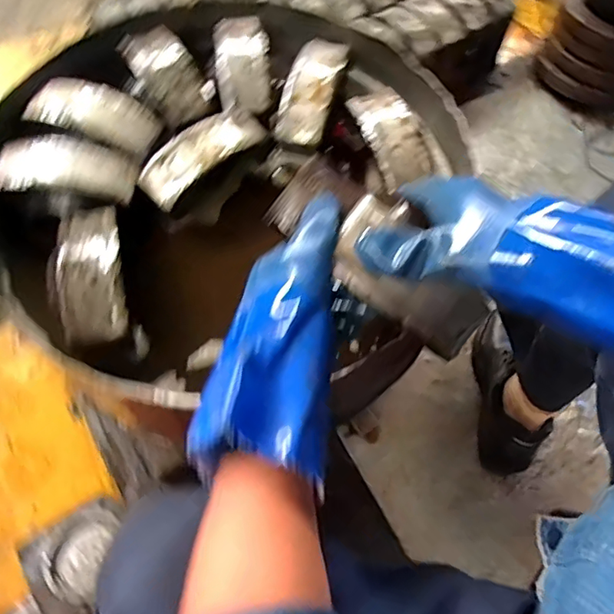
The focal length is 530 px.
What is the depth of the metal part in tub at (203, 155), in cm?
64.0
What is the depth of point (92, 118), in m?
0.638
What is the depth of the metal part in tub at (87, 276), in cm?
55.7
